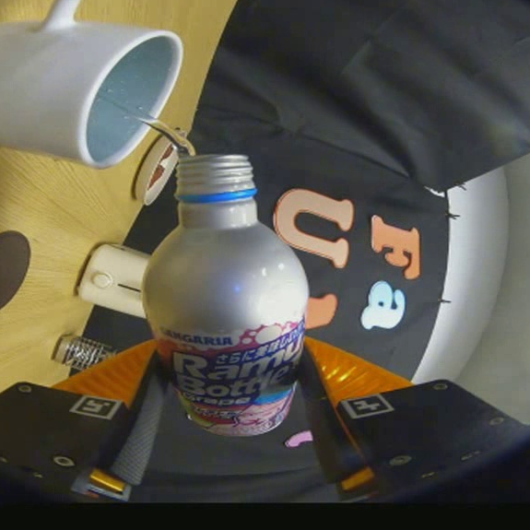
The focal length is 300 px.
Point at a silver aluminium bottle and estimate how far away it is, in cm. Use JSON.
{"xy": [227, 277], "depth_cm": 9.3}
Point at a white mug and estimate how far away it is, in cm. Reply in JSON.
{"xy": [34, 88], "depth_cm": 7.4}
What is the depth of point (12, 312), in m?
0.268
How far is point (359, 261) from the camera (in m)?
1.029
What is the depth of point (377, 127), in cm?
87.1
